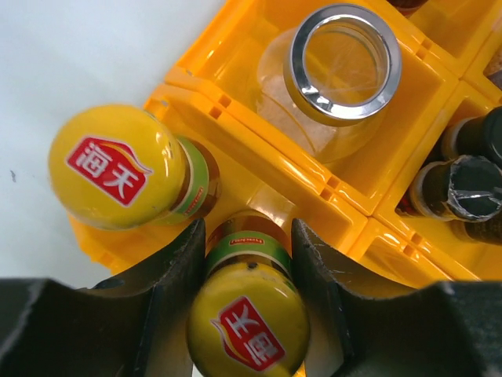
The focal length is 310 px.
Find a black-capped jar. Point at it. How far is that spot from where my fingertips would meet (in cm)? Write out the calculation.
Where the fingertips would meet: pixel (250, 221), depth ≈ 14.9 cm
Black-capped jar: pixel (460, 188), depth ≈ 18.0 cm
Ahead = object depth - fingertip depth = 18.0 - 14.9 = 3.1 cm
Right of the fingertips ≈ 12.4 cm
Down from the fingertips ≈ -1.5 cm
Straight-line distance = √(ahead² + right² + down²) = √(3.1² + 12.4² + (-1.5)²) = 12.9 cm
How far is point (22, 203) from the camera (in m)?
0.252
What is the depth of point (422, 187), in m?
0.205
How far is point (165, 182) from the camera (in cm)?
8.3
